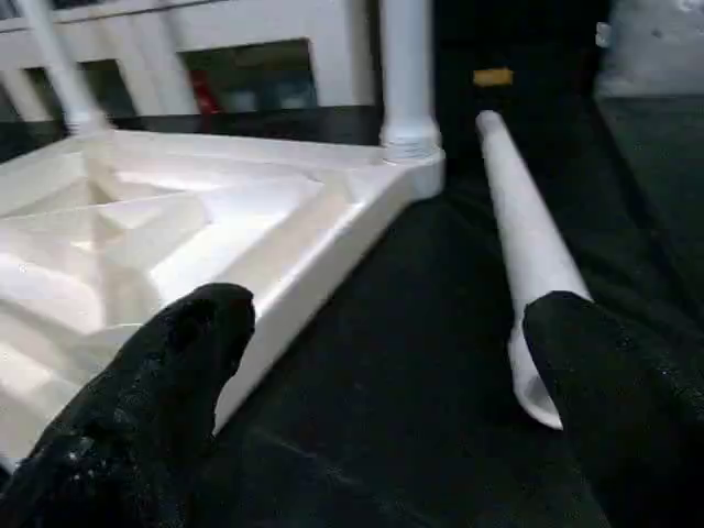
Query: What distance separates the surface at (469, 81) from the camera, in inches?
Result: roughly 26.8 inches
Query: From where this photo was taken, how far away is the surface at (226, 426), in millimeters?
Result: roughly 219 millimeters
